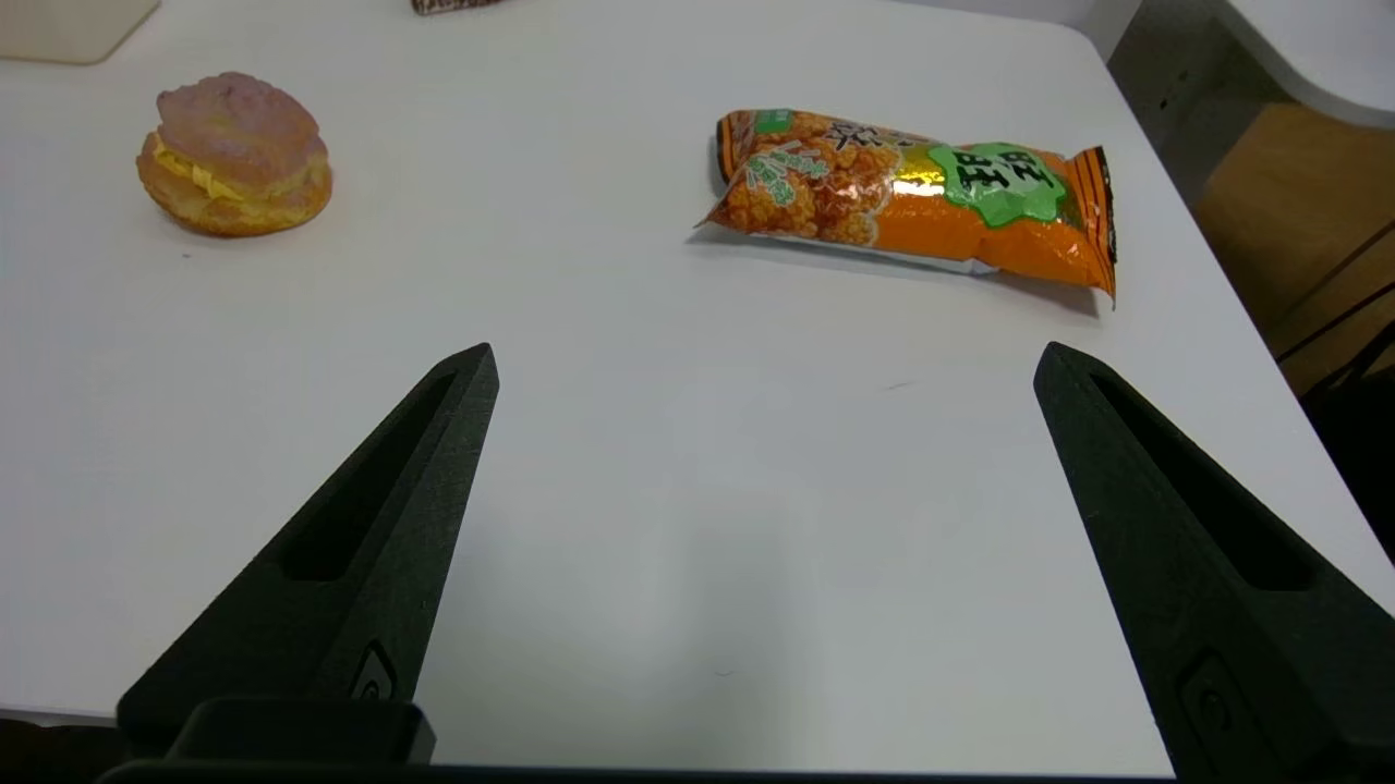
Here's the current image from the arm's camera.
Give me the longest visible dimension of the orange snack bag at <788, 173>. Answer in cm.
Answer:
20.7
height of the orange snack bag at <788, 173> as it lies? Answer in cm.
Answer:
5.1
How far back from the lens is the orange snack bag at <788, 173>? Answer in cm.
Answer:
34.2
